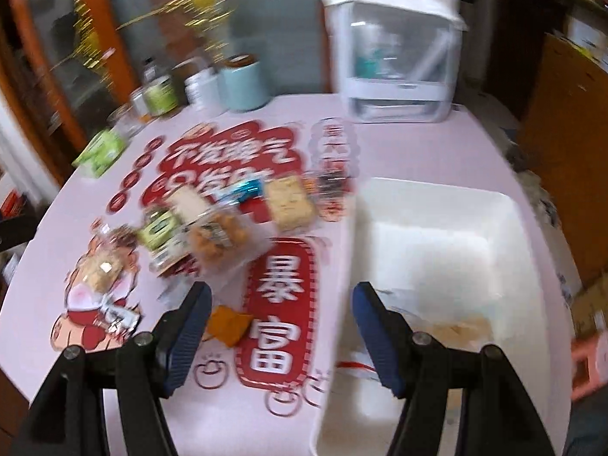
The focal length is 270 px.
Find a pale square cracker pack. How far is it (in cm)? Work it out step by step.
Pixel: (290, 202)
Opposite edges: (269, 212), (307, 195)
Size in the image = √((307 - 269)² + (212 - 195)²) = 42 px
Actual size ≈ 6.2 cm
Distance = focal length × actual size / size in the image = 270 × 6.2 / 42 = 39.9 cm
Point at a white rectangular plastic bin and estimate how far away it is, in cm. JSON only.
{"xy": [497, 221], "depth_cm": 28.9}
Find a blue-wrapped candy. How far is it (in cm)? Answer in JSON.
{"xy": [244, 191], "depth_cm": 42.8}
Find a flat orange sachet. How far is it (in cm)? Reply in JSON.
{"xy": [227, 323], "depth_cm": 28.9}
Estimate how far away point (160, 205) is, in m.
0.420
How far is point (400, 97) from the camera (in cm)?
46.4
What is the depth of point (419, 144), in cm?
48.5
